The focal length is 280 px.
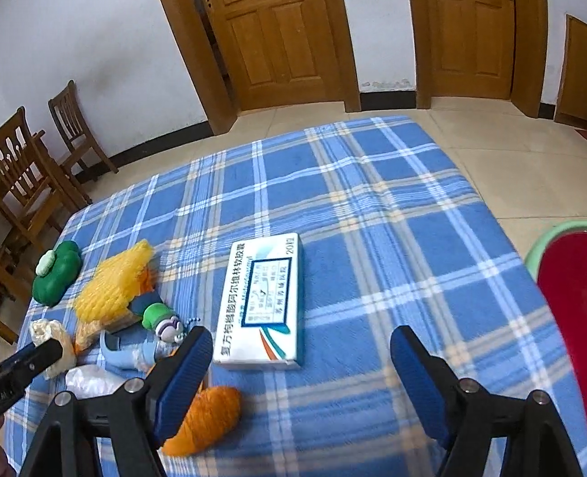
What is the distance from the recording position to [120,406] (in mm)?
57

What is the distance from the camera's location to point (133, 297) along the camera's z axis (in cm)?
17.1

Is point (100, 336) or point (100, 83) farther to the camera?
point (100, 83)

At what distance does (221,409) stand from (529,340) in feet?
0.590

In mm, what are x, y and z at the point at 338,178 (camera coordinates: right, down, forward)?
(41, -55, 248)

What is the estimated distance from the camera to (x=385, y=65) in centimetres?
129.9

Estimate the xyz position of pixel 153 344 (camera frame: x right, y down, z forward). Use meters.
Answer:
(-0.092, 0.068, 0.155)

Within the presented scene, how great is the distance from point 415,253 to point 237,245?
12.3 cm

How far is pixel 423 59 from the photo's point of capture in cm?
122.5

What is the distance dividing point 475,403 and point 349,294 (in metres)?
0.114

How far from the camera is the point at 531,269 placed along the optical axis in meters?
0.164

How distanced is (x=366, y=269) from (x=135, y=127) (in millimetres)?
2141

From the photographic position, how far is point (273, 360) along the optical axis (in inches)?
5.22

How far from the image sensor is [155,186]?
0.333 metres

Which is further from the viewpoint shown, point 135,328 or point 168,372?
point 135,328

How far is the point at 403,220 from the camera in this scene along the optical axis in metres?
0.198

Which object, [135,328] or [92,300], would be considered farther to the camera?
[135,328]

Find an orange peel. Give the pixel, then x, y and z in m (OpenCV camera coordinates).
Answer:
(209,417), at (-0.043, 0.088, 0.113)
